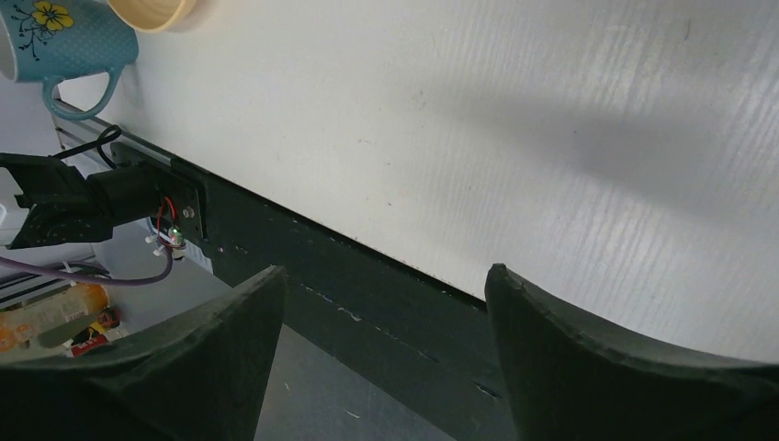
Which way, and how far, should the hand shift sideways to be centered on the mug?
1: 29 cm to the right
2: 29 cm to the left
2
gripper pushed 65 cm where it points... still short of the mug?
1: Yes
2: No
2
